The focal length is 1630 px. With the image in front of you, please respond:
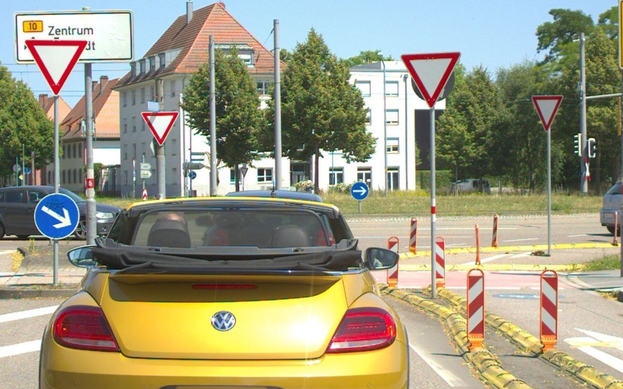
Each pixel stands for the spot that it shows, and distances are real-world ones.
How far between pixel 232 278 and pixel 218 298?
0.14 metres

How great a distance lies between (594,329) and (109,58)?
424 inches

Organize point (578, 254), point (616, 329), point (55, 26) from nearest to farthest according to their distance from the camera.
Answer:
point (616, 329)
point (55, 26)
point (578, 254)

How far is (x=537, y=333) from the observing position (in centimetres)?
1581

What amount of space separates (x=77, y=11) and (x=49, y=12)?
1.45ft

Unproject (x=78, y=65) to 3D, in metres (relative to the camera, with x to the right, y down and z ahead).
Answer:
(-3.04, -1.67, 21.22)

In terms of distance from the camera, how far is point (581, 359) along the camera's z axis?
44.9 feet

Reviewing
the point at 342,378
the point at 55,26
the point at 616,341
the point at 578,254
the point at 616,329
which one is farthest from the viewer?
the point at 578,254

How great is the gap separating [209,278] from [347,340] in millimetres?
724

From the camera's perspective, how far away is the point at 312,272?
759cm

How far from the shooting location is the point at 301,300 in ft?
24.5

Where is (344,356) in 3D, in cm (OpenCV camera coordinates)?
(14, 72, 730)

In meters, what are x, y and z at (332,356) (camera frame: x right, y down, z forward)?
(0.09, 0.72, 7.30)

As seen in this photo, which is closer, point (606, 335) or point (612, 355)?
point (612, 355)

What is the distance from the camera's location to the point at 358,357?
7437mm

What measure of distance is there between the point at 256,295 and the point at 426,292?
1505 cm

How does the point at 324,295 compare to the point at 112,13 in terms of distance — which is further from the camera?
the point at 112,13

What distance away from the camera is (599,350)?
1519 cm

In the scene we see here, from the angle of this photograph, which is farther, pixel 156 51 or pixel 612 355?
pixel 156 51

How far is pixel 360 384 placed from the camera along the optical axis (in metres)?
7.24

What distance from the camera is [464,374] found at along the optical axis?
13.2m

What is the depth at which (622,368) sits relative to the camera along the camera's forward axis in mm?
13760

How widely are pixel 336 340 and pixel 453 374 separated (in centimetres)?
601
